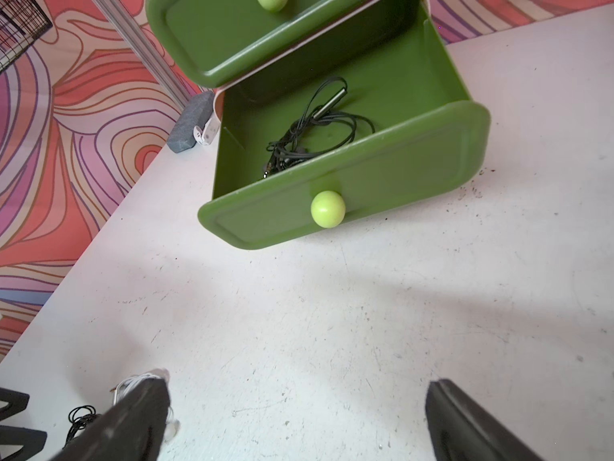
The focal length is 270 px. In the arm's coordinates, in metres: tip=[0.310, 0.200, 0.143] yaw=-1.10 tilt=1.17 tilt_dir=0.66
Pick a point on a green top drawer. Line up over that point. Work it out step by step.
Green top drawer: pixel (219, 37)
Spot straight below the gripper: (381, 433)
Gap right in the image ≈ -0.053 m
Gap up in the image ≈ 0.244 m
Image right, in the arm's axes = (cos(yaw), sin(yaw)) = (cos(-1.10), sin(-1.10)) = (0.454, -0.891)
Image up, in the arm's axes = (-sin(yaw), cos(yaw)) = (0.891, 0.454)
Move = gap right * image right + gap up * image up = -0.053 * (0.454, -0.891) + 0.244 * (0.891, 0.454) = (0.193, 0.158) m
Goal = tip + move = (0.310, 0.200) + (0.193, 0.158) = (0.503, 0.358) m
Distance to move = sqrt(0.193^2 + 0.158^2) = 0.249 m
Lined up to begin with (within 0.02 m)? 0.249 >= 0.02, so no
